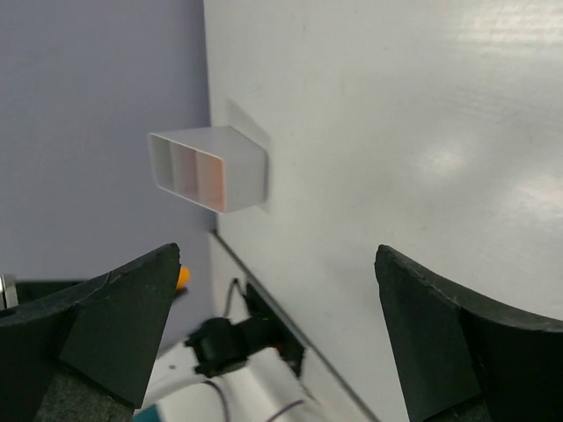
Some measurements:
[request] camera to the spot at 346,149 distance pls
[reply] 14.4 in
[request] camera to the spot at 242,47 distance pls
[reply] 19.8 in
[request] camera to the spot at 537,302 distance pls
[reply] 9.3 in
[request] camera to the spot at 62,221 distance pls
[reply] 25.6 in
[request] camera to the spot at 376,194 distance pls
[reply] 13.6 in
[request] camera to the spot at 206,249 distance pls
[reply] 33.6 in
